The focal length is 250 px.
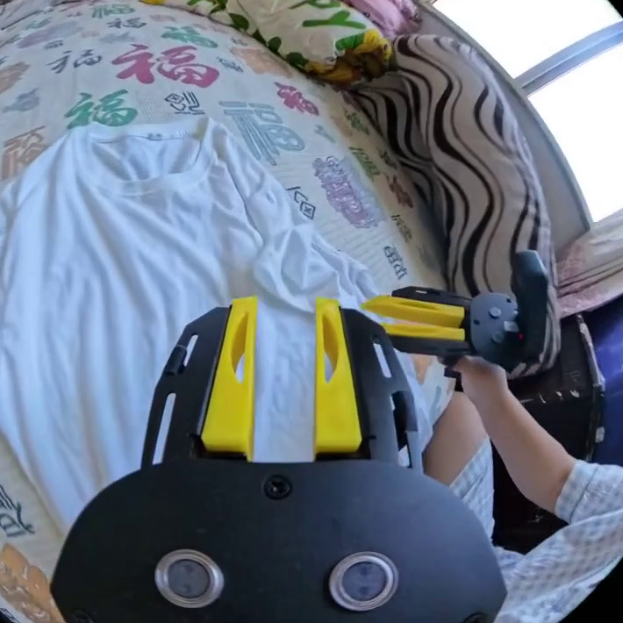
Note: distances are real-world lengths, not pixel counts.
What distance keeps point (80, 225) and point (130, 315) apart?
11.8 cm

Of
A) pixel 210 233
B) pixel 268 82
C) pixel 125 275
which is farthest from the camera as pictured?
pixel 268 82

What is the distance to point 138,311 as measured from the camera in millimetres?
209

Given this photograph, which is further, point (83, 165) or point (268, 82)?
point (268, 82)

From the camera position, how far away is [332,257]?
0.384m

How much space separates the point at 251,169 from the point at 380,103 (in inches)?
29.23

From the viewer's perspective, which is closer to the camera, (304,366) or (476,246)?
(304,366)

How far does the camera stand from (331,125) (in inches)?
21.80

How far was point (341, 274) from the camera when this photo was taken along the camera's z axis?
1.265 feet

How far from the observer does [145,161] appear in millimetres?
233

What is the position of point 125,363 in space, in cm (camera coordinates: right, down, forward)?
(-17.7, 5.3, 19.2)

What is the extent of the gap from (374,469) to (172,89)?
0.554 metres

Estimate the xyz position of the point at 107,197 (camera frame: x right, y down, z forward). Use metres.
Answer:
(-0.230, -0.127, 0.199)

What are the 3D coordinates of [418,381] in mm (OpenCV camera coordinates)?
(212, 138, 455)

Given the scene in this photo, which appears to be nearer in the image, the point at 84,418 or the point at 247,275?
the point at 84,418

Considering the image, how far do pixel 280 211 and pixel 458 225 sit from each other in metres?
0.489

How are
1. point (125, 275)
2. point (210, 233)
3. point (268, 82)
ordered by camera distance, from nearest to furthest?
1. point (125, 275)
2. point (210, 233)
3. point (268, 82)

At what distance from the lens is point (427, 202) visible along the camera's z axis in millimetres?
772

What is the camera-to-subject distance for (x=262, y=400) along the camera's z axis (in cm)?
27.1

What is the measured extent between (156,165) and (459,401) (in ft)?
2.456

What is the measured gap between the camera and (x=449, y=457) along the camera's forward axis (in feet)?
1.456

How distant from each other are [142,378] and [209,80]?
0.561 meters

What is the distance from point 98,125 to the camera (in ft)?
0.638
